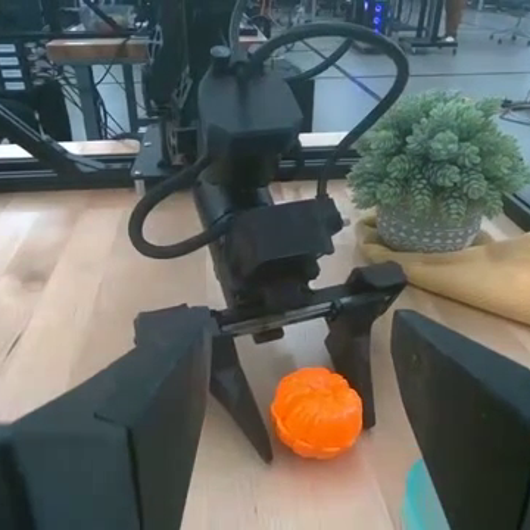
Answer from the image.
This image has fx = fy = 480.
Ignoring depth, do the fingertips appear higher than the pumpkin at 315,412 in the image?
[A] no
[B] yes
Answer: [B]
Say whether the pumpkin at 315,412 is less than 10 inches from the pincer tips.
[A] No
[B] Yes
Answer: [B]
